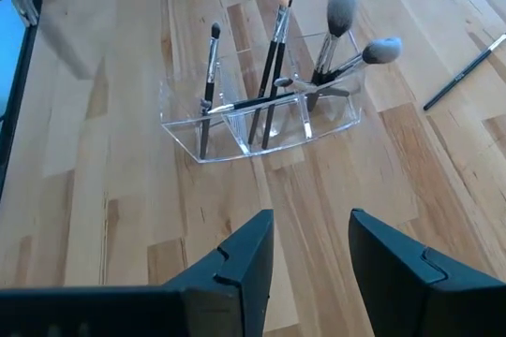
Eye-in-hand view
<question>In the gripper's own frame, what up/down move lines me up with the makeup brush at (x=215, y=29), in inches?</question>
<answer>3.0 inches up</answer>
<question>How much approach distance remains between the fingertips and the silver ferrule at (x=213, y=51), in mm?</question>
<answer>200 millimeters</answer>
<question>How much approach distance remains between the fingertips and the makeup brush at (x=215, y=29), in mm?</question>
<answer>196 millimeters</answer>
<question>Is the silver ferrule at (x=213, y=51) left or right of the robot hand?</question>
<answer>Left</answer>
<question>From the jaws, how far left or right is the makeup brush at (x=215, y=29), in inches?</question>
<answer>2.9 inches left</answer>
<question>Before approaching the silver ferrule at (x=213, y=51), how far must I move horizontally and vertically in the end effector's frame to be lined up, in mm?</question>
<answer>78 millimeters left / 59 millimeters up</answer>
